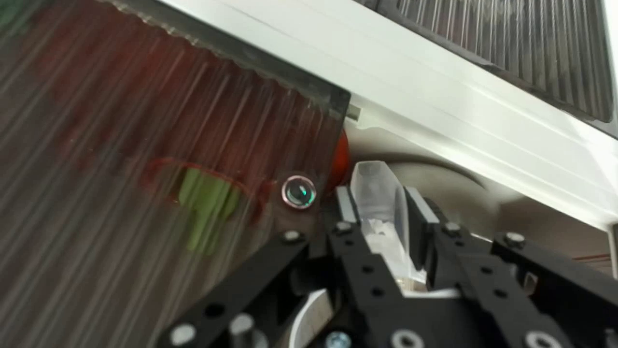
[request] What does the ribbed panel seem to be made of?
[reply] Clear plastic or glass
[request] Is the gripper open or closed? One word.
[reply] Closed
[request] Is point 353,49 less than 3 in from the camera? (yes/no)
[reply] No
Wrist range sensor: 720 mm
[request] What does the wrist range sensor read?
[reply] 720 mm
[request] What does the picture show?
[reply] A black gripper with pale fingertips reaches in beside a ribbed, see-through panel with red and green shapes behind it, near a white frame.
